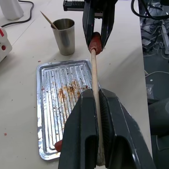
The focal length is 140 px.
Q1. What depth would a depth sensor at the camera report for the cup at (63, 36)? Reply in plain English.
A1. It's 0.353 metres away.

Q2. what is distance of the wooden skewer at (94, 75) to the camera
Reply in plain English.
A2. 0.108 metres from the camera.

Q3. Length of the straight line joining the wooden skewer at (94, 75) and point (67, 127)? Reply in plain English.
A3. Straight line: 0.054 metres.

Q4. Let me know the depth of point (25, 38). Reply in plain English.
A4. It's roughly 0.484 metres from the lens.

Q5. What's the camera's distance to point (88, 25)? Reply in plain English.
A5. Roughly 0.171 metres.

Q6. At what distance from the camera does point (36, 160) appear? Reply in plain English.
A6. Estimated at 0.228 metres.

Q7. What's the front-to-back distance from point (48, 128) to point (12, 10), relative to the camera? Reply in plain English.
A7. Close to 0.295 metres.

